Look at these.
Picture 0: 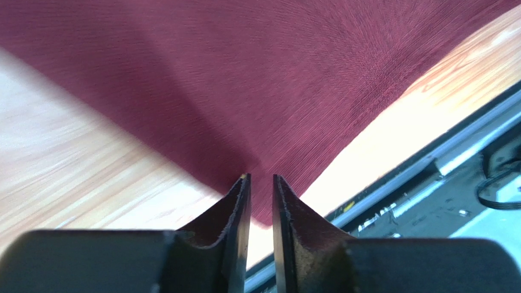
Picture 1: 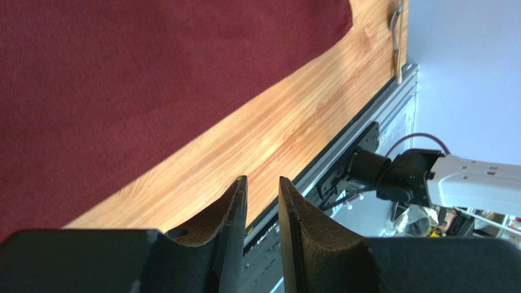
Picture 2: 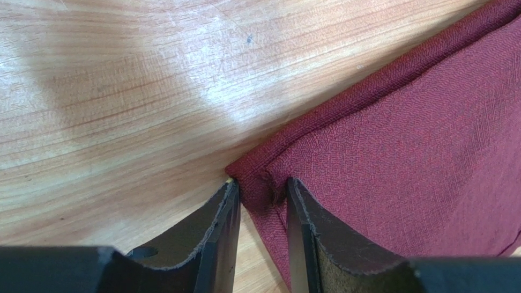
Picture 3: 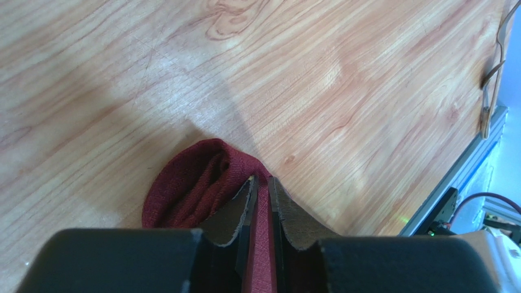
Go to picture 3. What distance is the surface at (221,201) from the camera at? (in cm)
13.3

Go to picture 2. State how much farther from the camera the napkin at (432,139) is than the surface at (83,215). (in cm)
7.0

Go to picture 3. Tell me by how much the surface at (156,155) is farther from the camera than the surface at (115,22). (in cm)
2.8

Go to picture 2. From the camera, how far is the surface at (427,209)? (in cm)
22.6

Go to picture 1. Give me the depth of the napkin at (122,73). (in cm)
19.5

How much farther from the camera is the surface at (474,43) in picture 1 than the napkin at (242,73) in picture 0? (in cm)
38.3

